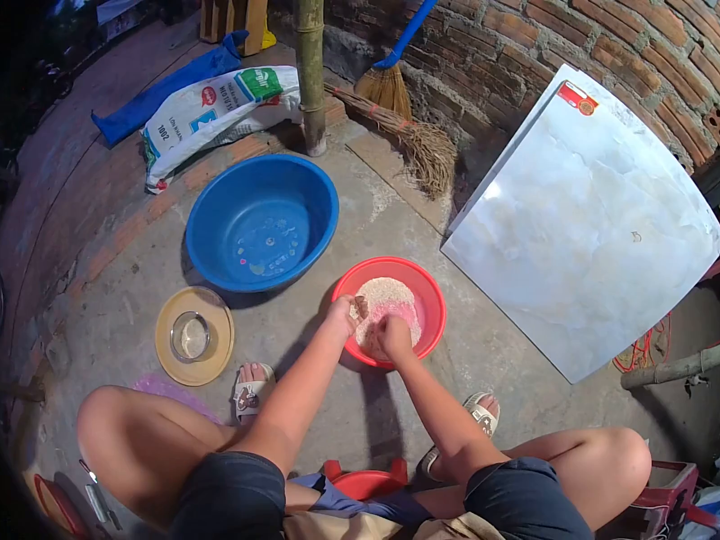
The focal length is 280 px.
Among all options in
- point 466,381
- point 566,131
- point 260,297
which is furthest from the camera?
point 260,297

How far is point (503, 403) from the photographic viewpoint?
59.4 cm

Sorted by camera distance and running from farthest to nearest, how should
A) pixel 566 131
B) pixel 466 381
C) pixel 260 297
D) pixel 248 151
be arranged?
1. pixel 248 151
2. pixel 260 297
3. pixel 466 381
4. pixel 566 131

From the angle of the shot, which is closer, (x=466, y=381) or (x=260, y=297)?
(x=466, y=381)

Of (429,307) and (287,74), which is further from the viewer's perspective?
(287,74)

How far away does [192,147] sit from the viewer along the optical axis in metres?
0.746

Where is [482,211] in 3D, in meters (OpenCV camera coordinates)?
(0.313, -0.153, 0.655)

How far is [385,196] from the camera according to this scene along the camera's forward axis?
840mm

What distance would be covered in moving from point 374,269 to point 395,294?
0.322 ft

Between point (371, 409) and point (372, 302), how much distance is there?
269 mm

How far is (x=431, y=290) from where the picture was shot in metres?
0.657

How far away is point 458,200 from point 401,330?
50.1 cm

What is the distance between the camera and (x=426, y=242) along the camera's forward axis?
782 millimetres

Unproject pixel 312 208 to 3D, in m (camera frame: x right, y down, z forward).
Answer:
(-0.142, -0.181, 0.805)

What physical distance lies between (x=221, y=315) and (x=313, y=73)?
66.9 cm

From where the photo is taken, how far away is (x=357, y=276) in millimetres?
658

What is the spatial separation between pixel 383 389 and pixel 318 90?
0.788 meters

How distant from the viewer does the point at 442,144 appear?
0.816 metres

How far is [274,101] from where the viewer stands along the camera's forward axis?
80.8 centimetres

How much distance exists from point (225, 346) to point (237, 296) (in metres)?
0.139

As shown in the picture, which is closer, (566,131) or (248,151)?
(566,131)

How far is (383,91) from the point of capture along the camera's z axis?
34.92 inches

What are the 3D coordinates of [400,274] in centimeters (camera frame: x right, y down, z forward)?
(10.2, 1.0, 69.3)
